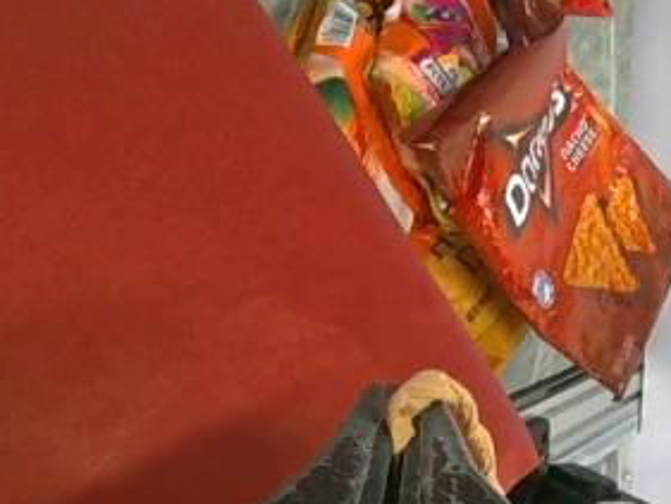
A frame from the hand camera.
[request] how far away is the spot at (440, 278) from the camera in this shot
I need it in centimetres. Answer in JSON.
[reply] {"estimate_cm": 58.2}
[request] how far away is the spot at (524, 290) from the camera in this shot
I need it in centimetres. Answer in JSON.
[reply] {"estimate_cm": 56.4}
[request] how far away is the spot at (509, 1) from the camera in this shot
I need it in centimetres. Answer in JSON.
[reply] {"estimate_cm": 61.3}
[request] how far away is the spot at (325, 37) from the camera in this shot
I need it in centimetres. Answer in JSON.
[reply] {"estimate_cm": 51.7}
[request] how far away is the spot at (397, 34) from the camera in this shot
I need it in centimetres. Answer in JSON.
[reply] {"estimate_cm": 54.4}
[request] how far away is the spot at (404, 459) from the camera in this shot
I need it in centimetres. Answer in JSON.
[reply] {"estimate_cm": 12.1}
